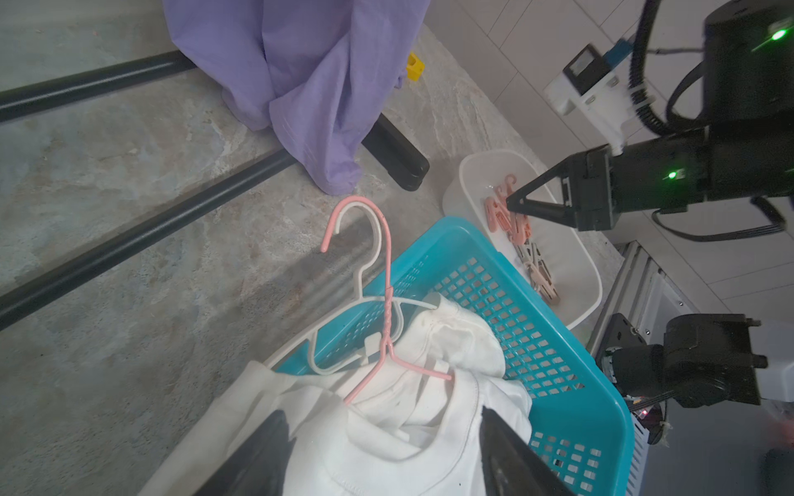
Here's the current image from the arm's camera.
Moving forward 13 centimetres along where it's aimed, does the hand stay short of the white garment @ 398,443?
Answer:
no
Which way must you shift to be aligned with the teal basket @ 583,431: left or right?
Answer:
right
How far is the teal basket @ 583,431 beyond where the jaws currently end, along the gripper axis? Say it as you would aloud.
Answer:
eleven centimetres
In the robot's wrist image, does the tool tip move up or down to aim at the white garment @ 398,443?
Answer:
down
